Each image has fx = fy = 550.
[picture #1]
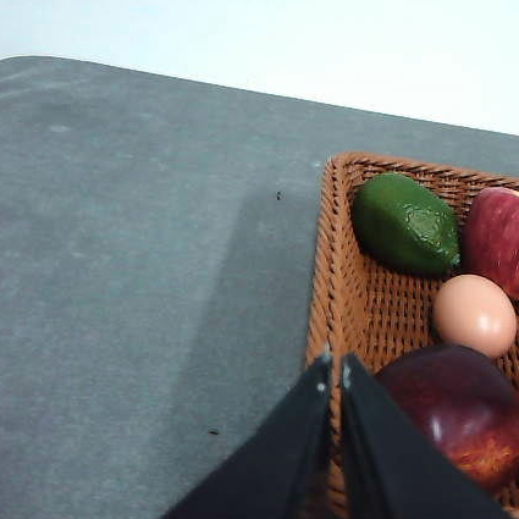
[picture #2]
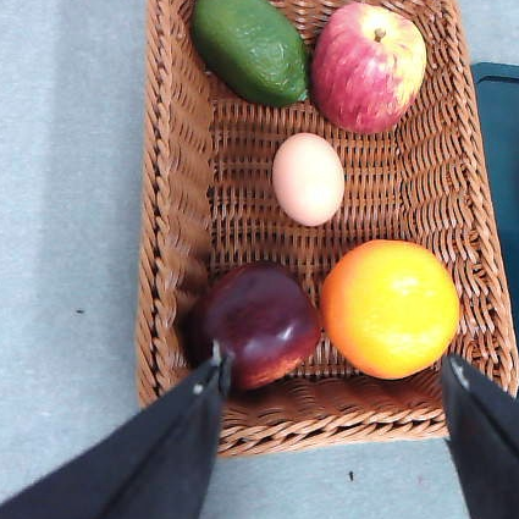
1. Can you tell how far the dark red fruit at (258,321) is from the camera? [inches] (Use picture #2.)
10.6 inches
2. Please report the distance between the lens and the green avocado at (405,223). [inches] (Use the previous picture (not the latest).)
14.1 inches
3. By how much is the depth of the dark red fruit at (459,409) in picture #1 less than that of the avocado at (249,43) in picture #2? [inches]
4.9 inches
